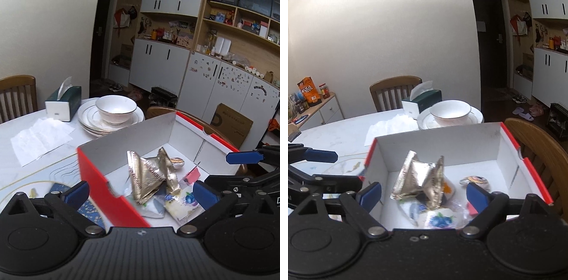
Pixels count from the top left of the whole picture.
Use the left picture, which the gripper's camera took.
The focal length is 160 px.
The blueberry sachet @ (183, 202) has a depth from the camera of 26.5 cm.
The blue patterned mat @ (91, 213) appears at a camera distance of 27.2 cm.
Straight-line distance, the green tissue box @ (63, 105) to pixel (69, 114): 3.5 cm.
The pink binder clip @ (193, 175) sits 34.8 cm from the camera.
